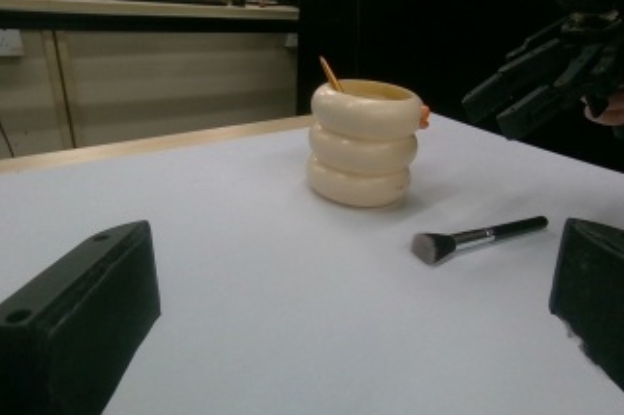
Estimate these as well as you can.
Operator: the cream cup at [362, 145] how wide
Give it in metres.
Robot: 0.095 m
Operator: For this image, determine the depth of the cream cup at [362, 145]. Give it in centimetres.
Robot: 35.7 cm
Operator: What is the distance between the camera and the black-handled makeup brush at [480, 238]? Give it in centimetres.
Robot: 34.1 cm
